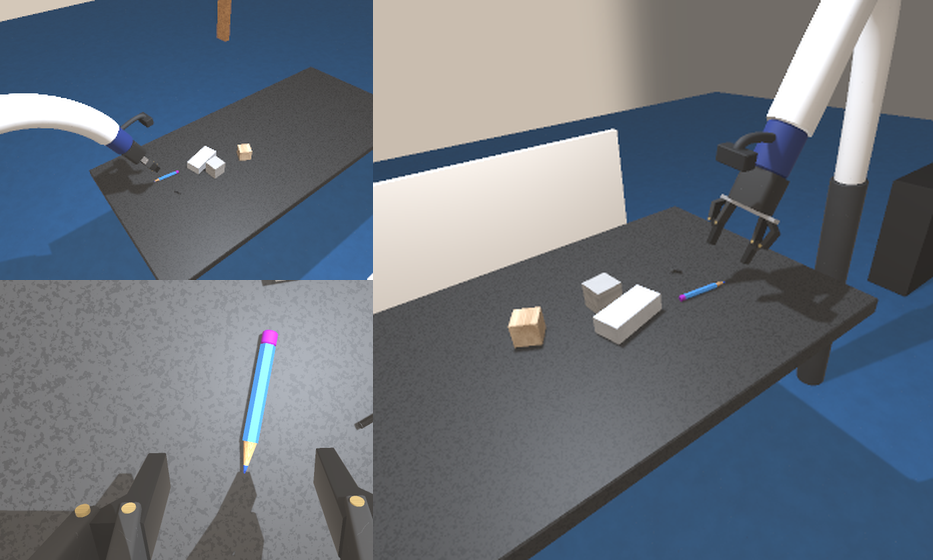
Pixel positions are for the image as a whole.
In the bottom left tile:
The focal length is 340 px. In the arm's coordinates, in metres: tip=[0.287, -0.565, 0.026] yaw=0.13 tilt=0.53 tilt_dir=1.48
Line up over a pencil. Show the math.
Pencil: at (258, 394)
Where the gripper would land: (226, 457)
Offset right in the picture: about 0.021 m
Offset up in the picture: about 0.038 m
Picture right, in the arm's axes = (cos(yaw), sin(yaw)) = (cos(0.13), sin(0.13)) = (0.992, 0.130)
Picture up, in the arm's axes = (-sin(yaw), cos(yaw)) = (-0.130, 0.992)
Move = offset right * picture right + offset up * picture up = 0.021 * (0.992, 0.130) + 0.038 * (-0.130, 0.992) = (0.016, 0.040) m
New position = tip + move = (0.287, -0.565) + (0.016, 0.040) = (0.303, -0.525) m
Distance to move = sqrt(0.016^2 + 0.040^2) = 0.043 m
Lined up already (within 0.02 m)? 0.043 >= 0.02, so no
